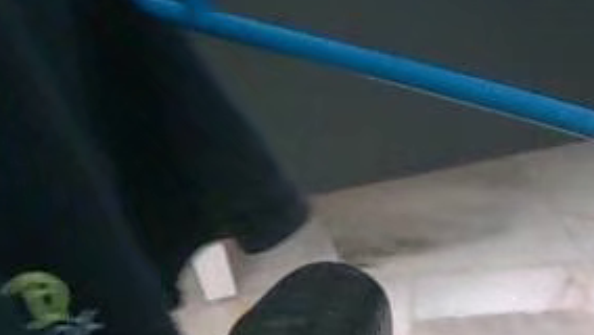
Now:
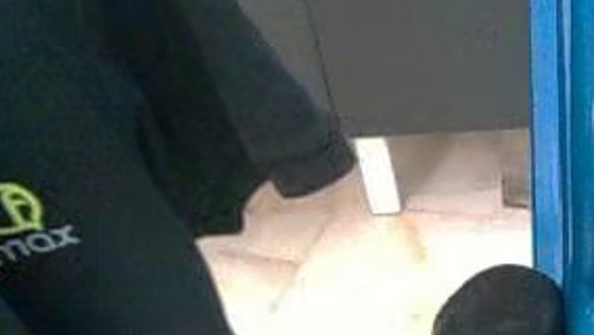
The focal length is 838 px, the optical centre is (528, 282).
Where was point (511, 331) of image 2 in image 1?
on the gripper
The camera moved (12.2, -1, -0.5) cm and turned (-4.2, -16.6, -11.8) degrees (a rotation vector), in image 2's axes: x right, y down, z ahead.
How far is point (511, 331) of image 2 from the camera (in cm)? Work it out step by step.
Match in image 1: it moves with the camera, so can't triangulate
Estimated depth ≈ 8.2 cm
